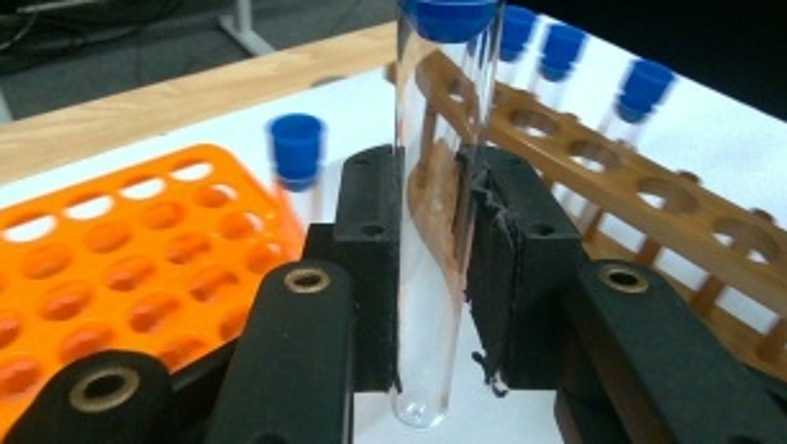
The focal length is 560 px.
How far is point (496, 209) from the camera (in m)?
0.08
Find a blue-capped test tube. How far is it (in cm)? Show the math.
Location: (565, 39)
Edges: (543, 104), (569, 26)
Span in the image = √((569 - 543)² + (104 - 26)²) = 82 px
True span ≈ 3.3 cm
Depth = focal length · true span / span in the image = 560 · 3.3 / 82 = 22.5 cm
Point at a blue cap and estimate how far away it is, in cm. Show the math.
Location: (293, 129)
Edges: (293, 113), (306, 189)
Span in the image = √((306 - 293)² + (189 - 113)²) = 77 px
True span ≈ 2.3 cm
Depth = focal length · true span / span in the image = 560 · 2.3 / 77 = 16.7 cm
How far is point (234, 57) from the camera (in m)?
1.75
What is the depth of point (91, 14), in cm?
190.3
